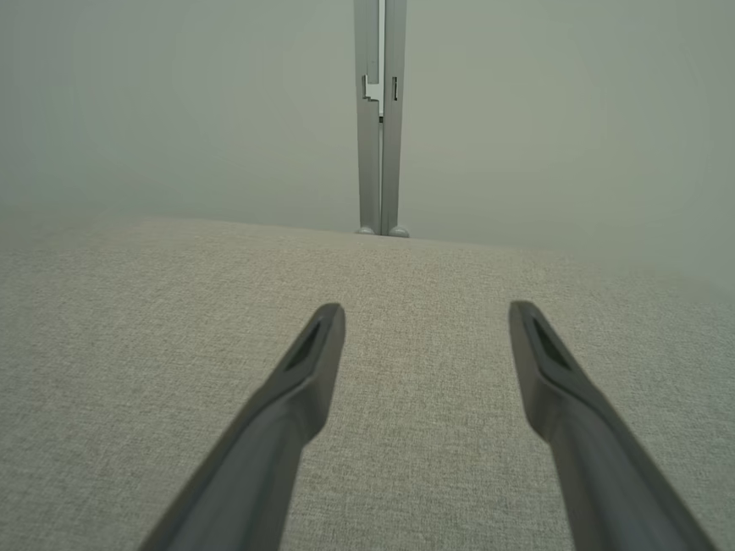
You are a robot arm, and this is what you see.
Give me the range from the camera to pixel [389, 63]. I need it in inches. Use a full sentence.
Pixel [389, 63] sits 24.5 in from the camera.

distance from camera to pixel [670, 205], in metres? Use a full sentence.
The distance from the camera to pixel [670, 205] is 0.653 m.

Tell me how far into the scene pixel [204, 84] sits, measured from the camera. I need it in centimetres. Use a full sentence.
Looking through the camera, pixel [204, 84] is about 67.0 cm away.

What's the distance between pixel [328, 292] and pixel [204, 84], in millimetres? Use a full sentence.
The actual distance between pixel [328, 292] and pixel [204, 84] is close to 502 mm.

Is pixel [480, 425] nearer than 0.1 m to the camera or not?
No

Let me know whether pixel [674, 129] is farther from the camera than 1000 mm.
No

